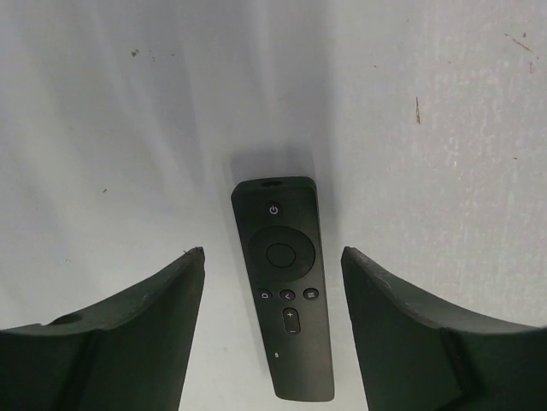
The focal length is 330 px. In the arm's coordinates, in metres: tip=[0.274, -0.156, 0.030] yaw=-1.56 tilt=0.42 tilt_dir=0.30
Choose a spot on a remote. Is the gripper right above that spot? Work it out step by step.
Remote: at (276, 211)
Going straight down, the gripper lands at: (274, 239)
Offset right in the image ≈ 0.001 m
Offset up in the image ≈ 0.015 m
Image right, in the arm's axes = (cos(yaw), sin(yaw)) = (cos(-1.56), sin(-1.56)) = (0.011, -1.000)
Image up, in the arm's axes = (-sin(yaw), cos(yaw)) = (1.000, 0.011)
Move = offset right × image right + offset up × image up = 0.001 × (0.011, -1.000) + 0.015 × (1.000, 0.011) = (0.015, -0.001) m
Target = tip + move = (0.274, -0.156) + (0.015, -0.001) = (0.289, -0.157) m
Length of the move = √(0.015² + (-0.001)²) = 0.015 m
Lined up (within 0.02 m)? 0.015 < 0.02, so yes
